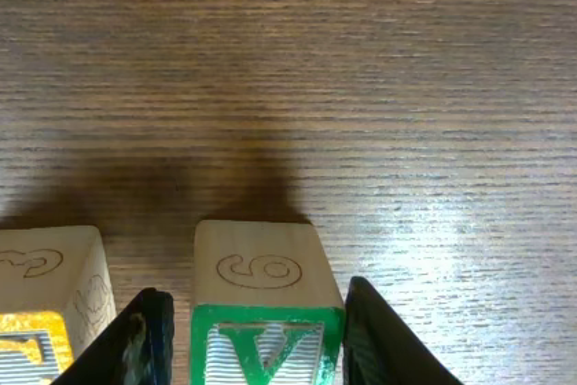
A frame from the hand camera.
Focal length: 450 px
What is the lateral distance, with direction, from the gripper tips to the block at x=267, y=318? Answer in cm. right 0.6 cm
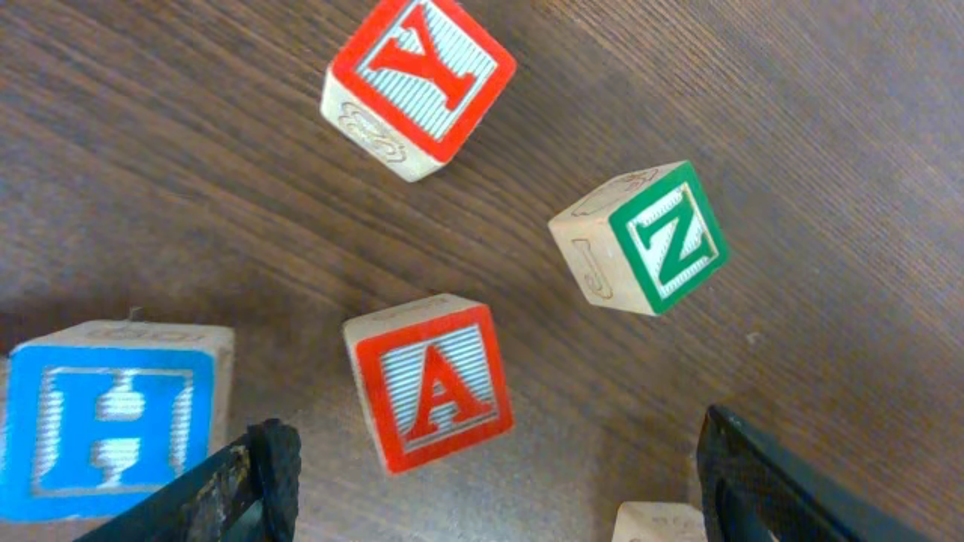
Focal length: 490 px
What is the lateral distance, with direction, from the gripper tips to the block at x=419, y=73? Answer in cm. left 1.2 cm
